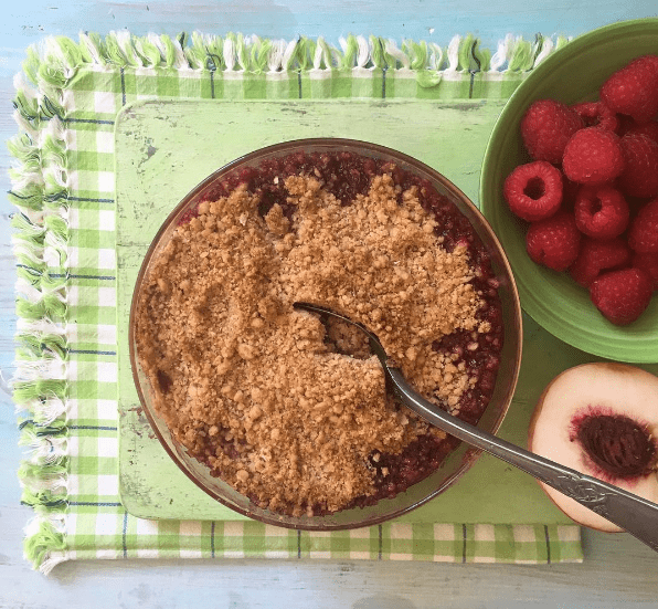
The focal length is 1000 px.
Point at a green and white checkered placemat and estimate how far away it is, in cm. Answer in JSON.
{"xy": [88, 280], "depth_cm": 43.1}
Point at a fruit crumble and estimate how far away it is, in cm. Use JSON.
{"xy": [300, 361], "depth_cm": 37.2}
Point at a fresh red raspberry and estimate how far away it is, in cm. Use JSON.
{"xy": [549, 129], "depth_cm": 38.5}
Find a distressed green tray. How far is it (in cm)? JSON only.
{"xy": [251, 126], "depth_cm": 41.9}
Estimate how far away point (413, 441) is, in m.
0.380
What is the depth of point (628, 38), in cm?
39.4
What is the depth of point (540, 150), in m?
0.390
